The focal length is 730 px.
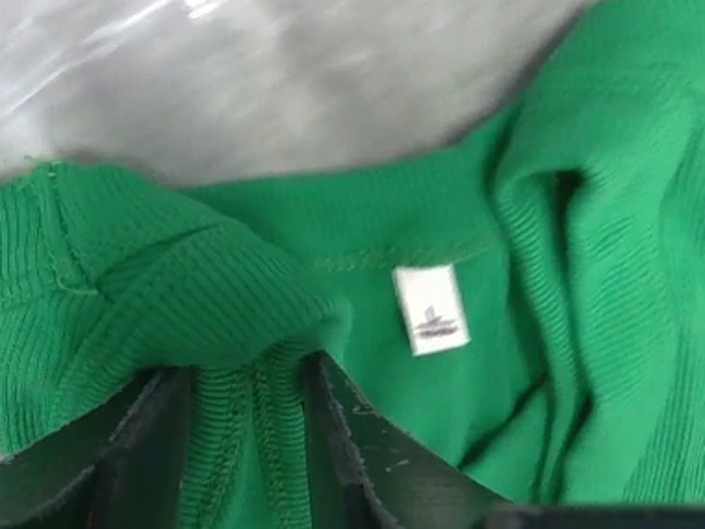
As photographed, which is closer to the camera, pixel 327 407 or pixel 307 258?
pixel 327 407

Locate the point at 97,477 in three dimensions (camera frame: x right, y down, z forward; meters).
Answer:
(-0.029, 0.024, 0.079)

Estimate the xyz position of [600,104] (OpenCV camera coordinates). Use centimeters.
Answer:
(5.0, -3.2, 15.4)

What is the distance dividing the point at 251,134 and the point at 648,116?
81mm

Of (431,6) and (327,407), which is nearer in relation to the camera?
(327,407)

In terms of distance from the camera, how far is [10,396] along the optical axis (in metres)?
0.133

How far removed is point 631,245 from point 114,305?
110 millimetres

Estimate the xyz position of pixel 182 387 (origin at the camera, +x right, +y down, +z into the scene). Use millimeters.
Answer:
(-30, 22, 125)

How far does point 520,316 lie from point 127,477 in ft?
0.360

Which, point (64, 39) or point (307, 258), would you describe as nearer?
point (64, 39)

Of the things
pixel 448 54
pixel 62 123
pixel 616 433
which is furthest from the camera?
pixel 616 433

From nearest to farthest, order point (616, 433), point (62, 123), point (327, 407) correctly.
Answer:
point (327, 407)
point (62, 123)
point (616, 433)

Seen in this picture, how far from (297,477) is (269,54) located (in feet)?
0.284

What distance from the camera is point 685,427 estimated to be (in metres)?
0.182

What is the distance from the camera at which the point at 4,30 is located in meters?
0.121

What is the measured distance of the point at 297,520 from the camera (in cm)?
15.6

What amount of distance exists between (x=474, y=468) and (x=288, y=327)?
0.061 m

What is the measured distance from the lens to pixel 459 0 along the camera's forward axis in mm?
147

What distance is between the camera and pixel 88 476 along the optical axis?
0.258 ft

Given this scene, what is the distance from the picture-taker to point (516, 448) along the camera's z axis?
17.1 cm

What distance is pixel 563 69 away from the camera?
15.4 cm

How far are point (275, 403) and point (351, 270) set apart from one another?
0.032 metres

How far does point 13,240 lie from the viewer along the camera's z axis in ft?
0.424
